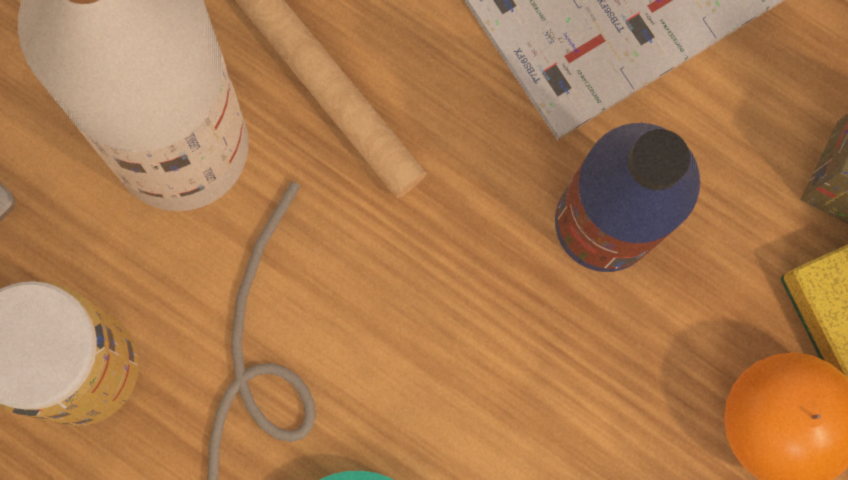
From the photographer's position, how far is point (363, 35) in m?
0.894

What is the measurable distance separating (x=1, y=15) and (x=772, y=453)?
1.819ft

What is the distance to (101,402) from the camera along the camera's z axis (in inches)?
30.79

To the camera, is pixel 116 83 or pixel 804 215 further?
pixel 804 215

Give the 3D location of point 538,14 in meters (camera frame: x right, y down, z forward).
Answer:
(0.075, -0.147, 0.891)

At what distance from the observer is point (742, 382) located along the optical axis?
0.814m

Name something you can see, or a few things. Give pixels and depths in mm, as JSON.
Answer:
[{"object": "jar", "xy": [62, 356], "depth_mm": 714}]

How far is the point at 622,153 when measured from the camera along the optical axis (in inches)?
28.90

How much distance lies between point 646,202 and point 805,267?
0.166 m

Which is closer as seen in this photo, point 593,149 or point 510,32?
point 593,149

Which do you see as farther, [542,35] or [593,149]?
[542,35]

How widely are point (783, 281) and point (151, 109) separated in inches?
16.85

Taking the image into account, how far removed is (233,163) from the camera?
0.838 metres

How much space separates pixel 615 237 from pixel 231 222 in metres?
0.251

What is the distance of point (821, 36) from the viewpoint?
90.5cm

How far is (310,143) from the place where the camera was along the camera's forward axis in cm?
87.9

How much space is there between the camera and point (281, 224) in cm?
86.9

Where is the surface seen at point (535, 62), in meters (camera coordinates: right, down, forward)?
(0.072, -0.115, 0.885)
